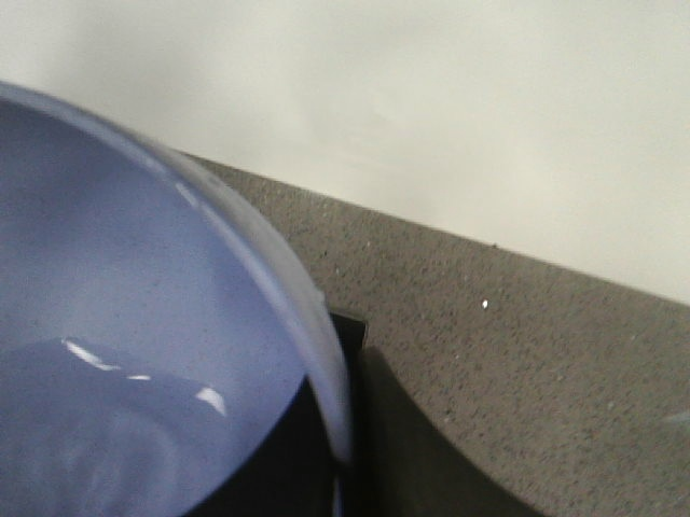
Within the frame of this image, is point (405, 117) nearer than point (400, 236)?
Yes

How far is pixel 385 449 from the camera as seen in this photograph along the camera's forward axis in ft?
0.255

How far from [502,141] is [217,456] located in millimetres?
306

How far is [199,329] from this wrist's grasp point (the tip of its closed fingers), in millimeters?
65

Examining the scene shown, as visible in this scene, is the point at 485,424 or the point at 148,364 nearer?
the point at 148,364

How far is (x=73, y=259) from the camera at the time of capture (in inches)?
6.63

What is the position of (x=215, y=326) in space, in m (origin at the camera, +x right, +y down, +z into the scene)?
(-0.041, 0.024, 0.160)

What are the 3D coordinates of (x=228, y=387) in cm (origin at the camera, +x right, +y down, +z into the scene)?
(-3.6, 4.2, 15.7)

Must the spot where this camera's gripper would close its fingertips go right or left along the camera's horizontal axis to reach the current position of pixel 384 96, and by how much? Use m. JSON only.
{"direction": "right", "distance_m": 0.023}

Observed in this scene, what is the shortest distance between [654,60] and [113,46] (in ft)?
1.123

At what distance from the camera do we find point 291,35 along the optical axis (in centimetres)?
33.0

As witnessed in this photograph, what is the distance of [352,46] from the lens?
333 millimetres

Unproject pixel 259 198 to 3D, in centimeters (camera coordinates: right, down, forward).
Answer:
(-7.4, -4.0, 43.5)

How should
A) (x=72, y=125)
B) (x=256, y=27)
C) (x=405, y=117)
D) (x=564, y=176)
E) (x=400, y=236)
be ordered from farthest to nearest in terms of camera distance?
1. (x=400, y=236)
2. (x=564, y=176)
3. (x=405, y=117)
4. (x=256, y=27)
5. (x=72, y=125)

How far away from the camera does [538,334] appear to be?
434 mm

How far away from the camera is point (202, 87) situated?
1.229 feet

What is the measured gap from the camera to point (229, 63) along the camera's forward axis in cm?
35.4

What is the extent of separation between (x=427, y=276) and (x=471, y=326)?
0.176ft

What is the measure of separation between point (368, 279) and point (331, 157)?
101 mm

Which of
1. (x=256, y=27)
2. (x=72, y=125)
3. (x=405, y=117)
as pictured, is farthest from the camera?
(x=405, y=117)

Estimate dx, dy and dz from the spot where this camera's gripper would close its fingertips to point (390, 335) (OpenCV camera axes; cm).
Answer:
(3.1, 3.6, 28.5)

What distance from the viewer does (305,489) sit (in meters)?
0.067

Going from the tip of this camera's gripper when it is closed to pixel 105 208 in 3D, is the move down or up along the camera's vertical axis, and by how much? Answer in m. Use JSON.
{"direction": "up", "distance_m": 0.044}

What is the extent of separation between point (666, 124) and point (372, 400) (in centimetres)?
35.4

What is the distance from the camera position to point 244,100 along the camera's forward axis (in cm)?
38.0

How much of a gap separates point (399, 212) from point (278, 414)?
33.2 cm
